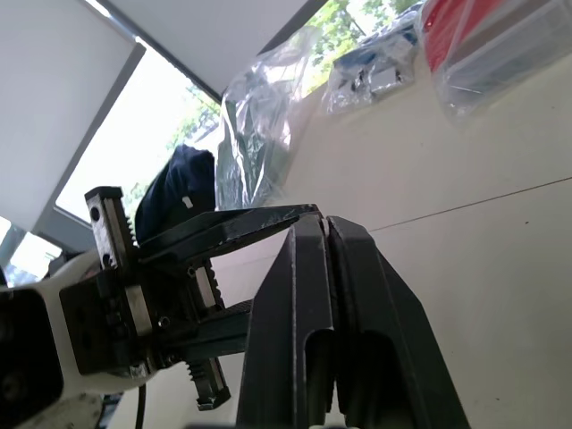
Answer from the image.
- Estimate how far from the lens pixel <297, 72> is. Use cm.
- about 54.6 cm
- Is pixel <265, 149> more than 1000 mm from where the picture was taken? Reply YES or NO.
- NO
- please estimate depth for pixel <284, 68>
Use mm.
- about 557 mm
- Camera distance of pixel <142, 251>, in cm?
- about 14.7 cm
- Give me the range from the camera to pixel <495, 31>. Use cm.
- about 25.9 cm
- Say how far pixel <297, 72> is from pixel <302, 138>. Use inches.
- about 4.0 in
